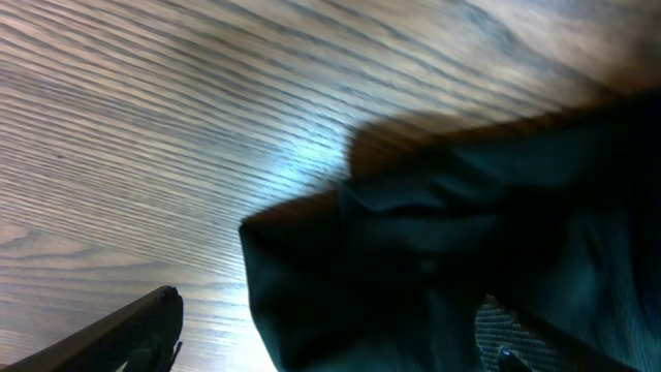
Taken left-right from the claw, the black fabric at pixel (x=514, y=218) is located 7 cm right.
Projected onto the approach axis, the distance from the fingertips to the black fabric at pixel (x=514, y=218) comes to 4 cm.
